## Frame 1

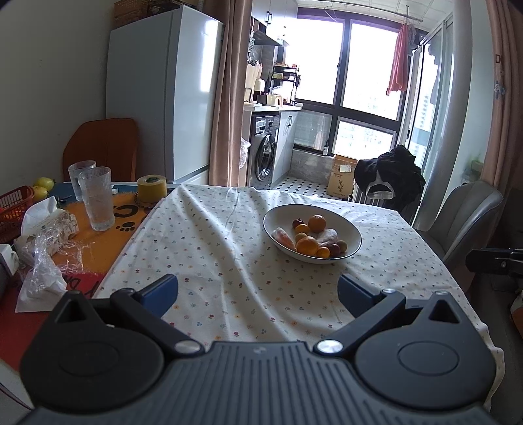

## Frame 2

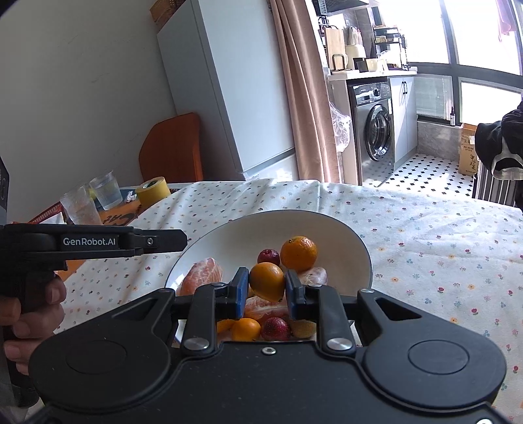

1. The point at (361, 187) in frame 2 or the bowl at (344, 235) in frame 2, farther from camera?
The point at (361, 187) in frame 2.
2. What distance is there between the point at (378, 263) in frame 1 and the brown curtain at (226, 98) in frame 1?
I get 118 centimeters.
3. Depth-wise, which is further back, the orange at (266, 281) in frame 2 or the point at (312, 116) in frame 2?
The point at (312, 116) in frame 2 is farther.
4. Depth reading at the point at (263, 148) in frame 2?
107 centimeters or so.
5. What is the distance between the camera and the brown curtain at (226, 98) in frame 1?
Close to 125 centimeters.
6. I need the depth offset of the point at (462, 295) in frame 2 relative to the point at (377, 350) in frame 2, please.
The point at (462, 295) in frame 2 sits 12 centimeters further back.
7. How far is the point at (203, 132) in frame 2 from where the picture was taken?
It's roughly 110 centimeters from the lens.
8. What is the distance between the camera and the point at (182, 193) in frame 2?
Roughly 52 centimeters.
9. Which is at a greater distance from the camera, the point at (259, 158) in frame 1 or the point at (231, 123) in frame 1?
The point at (259, 158) in frame 1 is the farther one.
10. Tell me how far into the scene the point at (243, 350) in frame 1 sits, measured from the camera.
Somewhere near 6 centimeters.
